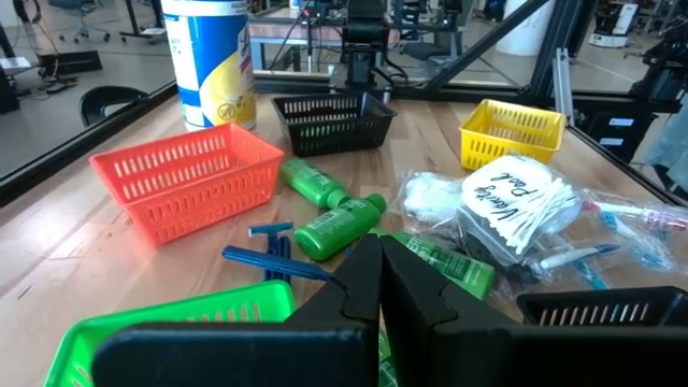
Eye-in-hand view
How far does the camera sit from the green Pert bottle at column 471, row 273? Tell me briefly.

Approximately 26.1cm.

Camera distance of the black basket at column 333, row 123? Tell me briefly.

Its depth is about 45.6cm.

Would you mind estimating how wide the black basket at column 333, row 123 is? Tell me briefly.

Around 14.6cm, I'd say.

